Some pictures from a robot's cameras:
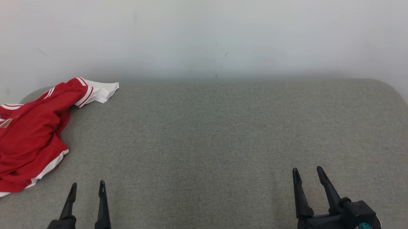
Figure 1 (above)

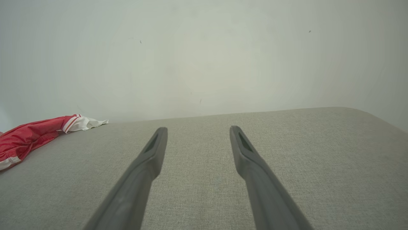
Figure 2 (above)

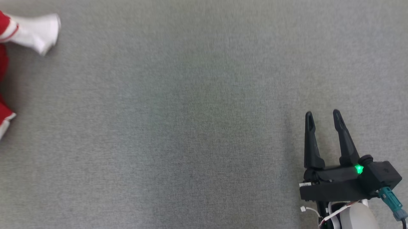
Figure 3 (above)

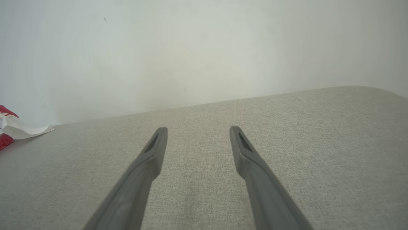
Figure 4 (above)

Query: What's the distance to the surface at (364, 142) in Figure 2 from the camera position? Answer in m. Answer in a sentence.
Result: It's 0.280 meters away.
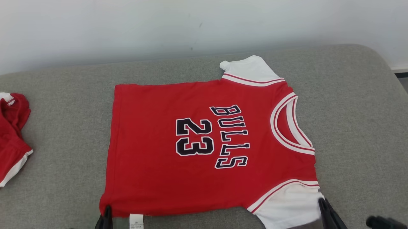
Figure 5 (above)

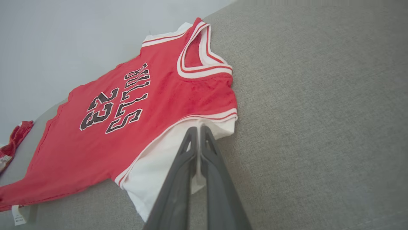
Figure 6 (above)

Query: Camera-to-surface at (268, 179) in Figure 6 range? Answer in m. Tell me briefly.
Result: Depth: 0.146 meters.
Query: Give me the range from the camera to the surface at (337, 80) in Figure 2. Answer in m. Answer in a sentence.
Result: The surface at (337, 80) in Figure 2 sits about 0.535 meters away.
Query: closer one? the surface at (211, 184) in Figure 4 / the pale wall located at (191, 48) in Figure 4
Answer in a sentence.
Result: Pretty sure it's the surface at (211, 184) in Figure 4.
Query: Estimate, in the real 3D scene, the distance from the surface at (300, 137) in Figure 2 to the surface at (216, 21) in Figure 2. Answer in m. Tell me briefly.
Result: Close to 0.447 meters.
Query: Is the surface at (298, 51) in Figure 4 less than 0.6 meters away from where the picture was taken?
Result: yep
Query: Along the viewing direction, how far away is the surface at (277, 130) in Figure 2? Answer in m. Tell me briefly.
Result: 0.348 meters from the camera.
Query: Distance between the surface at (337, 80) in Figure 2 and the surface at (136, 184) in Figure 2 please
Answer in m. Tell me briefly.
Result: Roughly 0.706 meters in a straight line.
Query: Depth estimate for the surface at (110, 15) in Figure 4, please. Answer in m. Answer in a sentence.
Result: Its depth is about 0.440 meters.
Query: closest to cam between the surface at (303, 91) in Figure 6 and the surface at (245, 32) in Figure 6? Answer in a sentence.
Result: It's the surface at (303, 91) in Figure 6.
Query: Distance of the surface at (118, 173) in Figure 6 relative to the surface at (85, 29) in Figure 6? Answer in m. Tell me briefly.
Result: Close to 0.596 meters.
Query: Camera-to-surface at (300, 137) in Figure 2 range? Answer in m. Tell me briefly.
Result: Around 0.316 meters.
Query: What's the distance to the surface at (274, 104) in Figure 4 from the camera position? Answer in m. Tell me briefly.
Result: 0.314 meters.
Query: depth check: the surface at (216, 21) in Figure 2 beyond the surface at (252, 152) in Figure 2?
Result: yep
